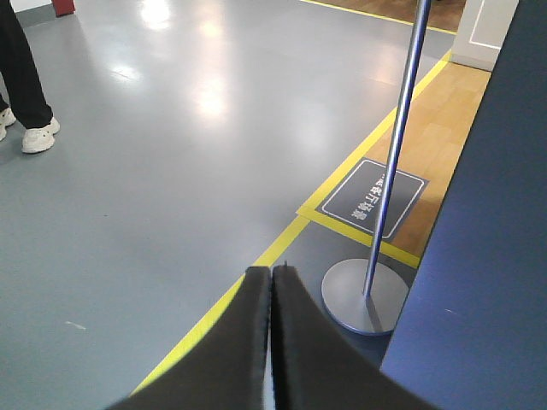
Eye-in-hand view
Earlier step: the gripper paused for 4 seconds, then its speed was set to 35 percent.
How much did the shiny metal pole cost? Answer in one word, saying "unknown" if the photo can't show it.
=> Unknown
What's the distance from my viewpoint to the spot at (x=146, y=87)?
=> ~2.46 meters
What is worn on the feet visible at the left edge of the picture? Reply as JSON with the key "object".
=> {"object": "white sneakers"}
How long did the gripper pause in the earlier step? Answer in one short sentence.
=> The gripper paused for 4 seconds.
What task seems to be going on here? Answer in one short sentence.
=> No clear task can be made out, as the camera just looks over an open floor and nothing is seen being handled.
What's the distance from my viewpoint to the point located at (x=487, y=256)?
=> ~0.57 meters
